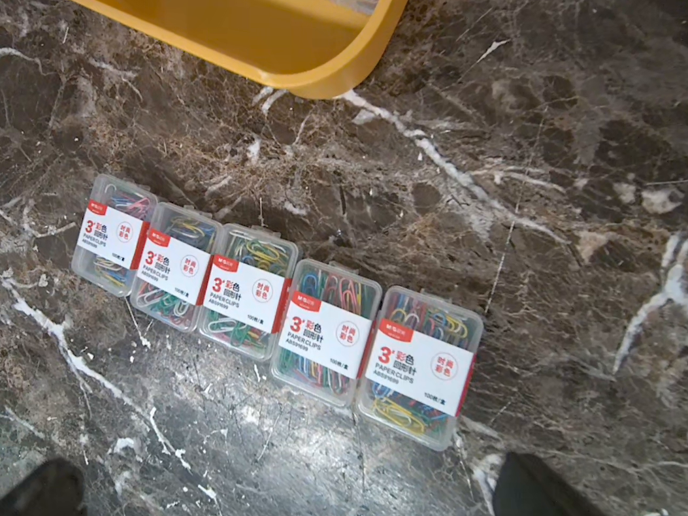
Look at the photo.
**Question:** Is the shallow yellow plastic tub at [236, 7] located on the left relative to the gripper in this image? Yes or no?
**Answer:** Yes.

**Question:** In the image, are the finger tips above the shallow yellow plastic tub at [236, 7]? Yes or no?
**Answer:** No.

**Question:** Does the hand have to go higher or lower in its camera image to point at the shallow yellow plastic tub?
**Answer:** Up.

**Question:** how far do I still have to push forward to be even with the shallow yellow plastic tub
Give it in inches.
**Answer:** 10.4 inches.

